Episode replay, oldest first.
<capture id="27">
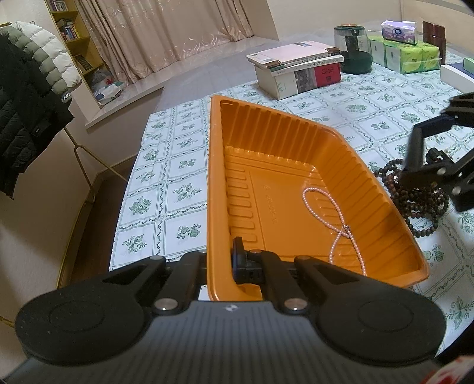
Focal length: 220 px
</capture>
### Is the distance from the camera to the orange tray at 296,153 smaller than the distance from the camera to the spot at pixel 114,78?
Yes.

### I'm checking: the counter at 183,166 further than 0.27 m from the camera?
Yes.

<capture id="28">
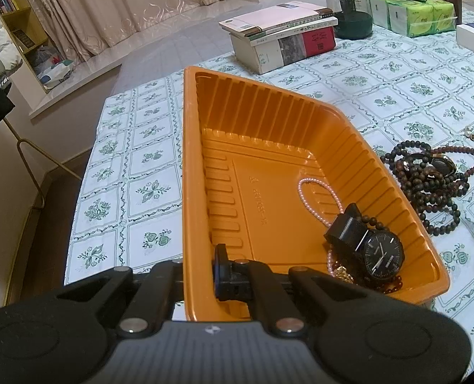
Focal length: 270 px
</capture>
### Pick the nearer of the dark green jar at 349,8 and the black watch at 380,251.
The black watch.

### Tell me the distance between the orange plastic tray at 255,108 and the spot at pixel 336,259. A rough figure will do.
About 0.19 m.

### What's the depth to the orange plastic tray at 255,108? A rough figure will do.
About 0.30 m.

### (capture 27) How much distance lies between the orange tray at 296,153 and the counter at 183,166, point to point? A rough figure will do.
About 0.23 m.

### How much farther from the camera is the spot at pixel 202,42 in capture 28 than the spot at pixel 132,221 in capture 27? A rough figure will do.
0.46 m.

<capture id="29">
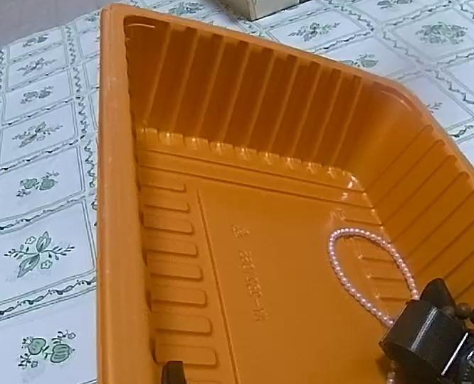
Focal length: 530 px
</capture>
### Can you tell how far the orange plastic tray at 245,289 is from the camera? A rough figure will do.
About 0.23 m.

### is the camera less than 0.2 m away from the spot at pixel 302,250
No.

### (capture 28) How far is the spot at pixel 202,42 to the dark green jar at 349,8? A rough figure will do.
About 0.52 m.

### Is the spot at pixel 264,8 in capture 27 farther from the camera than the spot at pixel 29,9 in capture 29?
Yes.

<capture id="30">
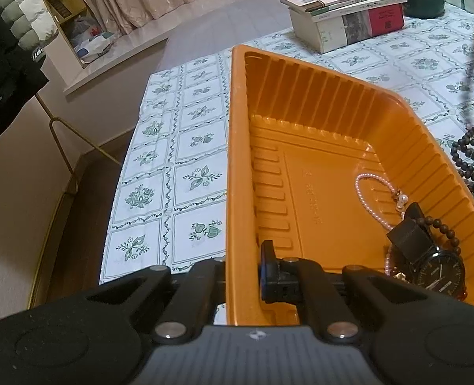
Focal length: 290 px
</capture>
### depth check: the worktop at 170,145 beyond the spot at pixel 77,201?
No.

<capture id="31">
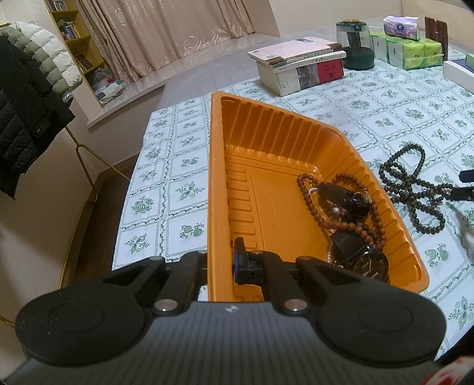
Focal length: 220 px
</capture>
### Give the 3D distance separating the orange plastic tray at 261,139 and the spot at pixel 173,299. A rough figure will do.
About 0.26 m.

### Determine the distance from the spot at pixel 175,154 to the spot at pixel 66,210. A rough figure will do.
About 1.13 m.

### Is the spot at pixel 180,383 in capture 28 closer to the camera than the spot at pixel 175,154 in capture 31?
Yes.

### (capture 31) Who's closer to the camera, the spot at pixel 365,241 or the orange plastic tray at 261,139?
The spot at pixel 365,241.

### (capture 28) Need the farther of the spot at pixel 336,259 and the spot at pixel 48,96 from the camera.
The spot at pixel 48,96.

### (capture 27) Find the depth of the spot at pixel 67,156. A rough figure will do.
About 1.17 m.

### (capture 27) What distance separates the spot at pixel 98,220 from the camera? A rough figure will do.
About 1.27 m.

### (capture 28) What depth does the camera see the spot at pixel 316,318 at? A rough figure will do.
About 0.07 m.

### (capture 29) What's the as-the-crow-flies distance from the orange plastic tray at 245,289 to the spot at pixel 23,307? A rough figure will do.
About 0.17 m.

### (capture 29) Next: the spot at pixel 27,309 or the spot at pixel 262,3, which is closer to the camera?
The spot at pixel 27,309.

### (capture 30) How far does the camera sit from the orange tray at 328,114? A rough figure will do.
About 0.29 m.

